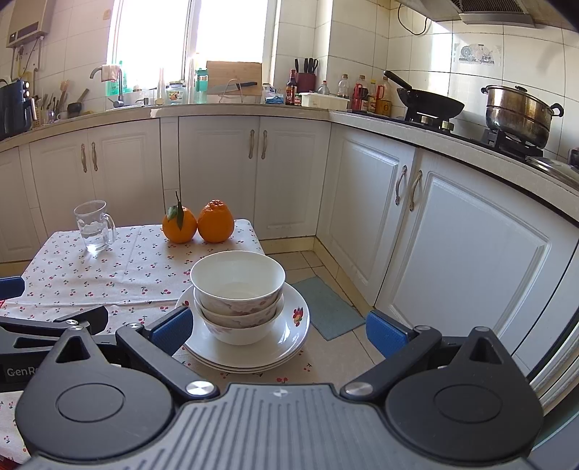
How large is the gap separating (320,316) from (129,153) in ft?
3.83

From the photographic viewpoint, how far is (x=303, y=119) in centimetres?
122.4

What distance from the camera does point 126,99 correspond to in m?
1.26

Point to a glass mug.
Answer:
(93,226)

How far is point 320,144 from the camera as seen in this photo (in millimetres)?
1321

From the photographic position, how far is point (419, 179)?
0.78 m

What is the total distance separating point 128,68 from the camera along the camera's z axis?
4.077ft

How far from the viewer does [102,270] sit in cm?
45.7

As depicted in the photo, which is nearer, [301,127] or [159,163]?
[159,163]

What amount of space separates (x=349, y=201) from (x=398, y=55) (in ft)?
3.57

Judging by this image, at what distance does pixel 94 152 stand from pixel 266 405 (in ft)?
4.53

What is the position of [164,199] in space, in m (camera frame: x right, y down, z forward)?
(-0.573, -0.244, 1.238)

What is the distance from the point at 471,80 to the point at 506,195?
838 mm

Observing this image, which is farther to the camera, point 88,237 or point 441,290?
point 441,290

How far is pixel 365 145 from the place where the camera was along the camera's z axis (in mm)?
1035

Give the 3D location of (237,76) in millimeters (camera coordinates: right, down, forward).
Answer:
(-257, -1045, 1392)

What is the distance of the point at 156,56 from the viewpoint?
127.8 centimetres

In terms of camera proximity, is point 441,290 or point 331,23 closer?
point 441,290
